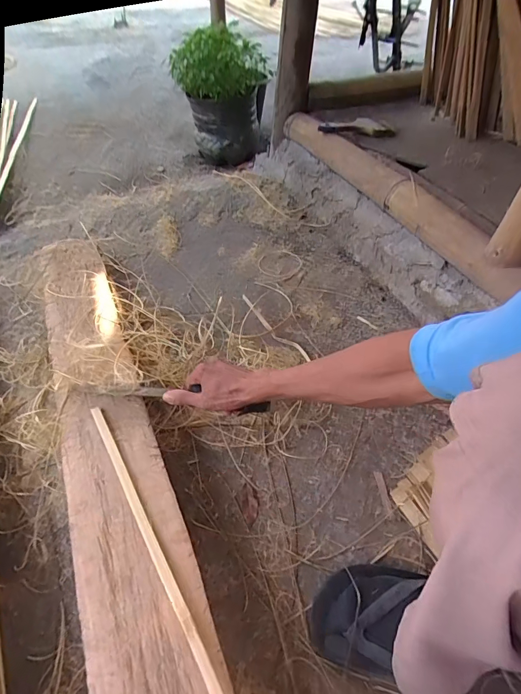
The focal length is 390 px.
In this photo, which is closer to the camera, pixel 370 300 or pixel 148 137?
pixel 370 300

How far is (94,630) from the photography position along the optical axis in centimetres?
39.2

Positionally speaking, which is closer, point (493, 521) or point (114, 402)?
point (493, 521)

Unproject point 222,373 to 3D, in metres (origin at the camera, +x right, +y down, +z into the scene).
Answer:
(-0.054, 0.037, 0.553)

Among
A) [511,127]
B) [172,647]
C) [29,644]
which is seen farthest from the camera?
[511,127]

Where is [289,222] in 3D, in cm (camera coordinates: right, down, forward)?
(8.0, -34.8, 108.2)

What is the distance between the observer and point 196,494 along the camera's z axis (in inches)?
23.02

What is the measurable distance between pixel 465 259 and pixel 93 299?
0.721 meters

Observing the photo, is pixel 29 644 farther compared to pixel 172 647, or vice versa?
pixel 29 644

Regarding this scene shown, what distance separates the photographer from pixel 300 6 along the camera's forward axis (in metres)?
0.831

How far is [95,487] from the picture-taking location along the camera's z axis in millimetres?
498

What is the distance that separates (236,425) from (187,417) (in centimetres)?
8.5

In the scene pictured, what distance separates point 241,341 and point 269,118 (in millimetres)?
1167

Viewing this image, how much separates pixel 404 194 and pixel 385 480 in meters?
0.596

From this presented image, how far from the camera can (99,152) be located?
1369 millimetres

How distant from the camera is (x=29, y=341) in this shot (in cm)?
75.1

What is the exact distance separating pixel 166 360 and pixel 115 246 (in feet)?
1.422

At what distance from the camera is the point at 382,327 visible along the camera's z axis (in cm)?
83.9

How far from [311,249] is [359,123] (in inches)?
14.62

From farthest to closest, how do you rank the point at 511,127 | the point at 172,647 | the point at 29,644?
1. the point at 511,127
2. the point at 29,644
3. the point at 172,647

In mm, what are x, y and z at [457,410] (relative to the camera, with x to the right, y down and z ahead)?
(100, 32, 196)

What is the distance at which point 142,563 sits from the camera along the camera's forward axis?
17.09 inches

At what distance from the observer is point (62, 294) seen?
757 mm
